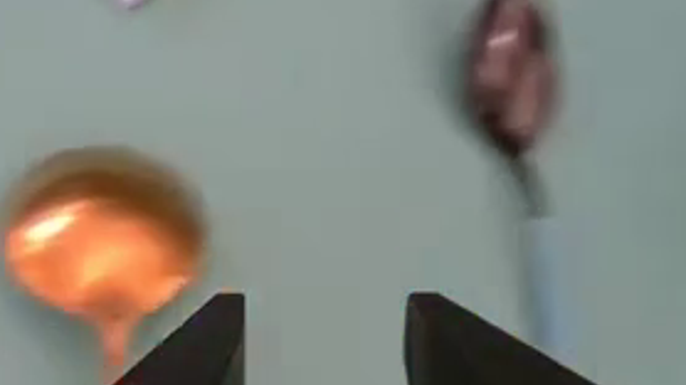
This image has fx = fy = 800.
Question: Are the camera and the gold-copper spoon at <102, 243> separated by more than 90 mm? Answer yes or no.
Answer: Yes.

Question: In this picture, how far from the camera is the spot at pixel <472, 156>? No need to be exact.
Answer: Around 273 mm.

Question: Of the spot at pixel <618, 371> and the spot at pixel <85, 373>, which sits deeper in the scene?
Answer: The spot at pixel <618, 371>.

